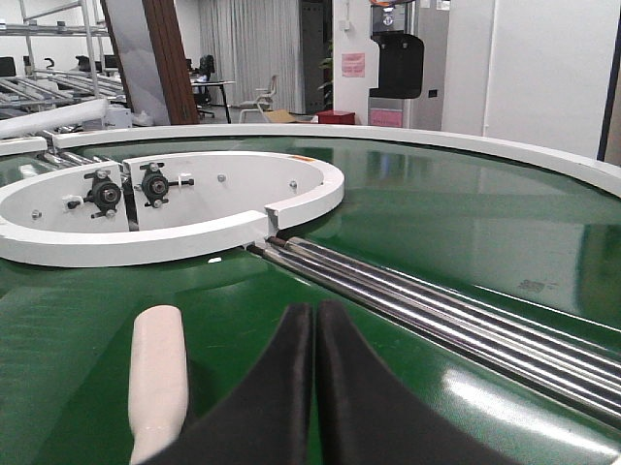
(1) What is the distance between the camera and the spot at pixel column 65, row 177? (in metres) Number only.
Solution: 0.972
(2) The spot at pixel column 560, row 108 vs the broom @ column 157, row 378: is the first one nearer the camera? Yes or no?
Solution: no
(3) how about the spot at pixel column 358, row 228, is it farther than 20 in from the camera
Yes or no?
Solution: yes
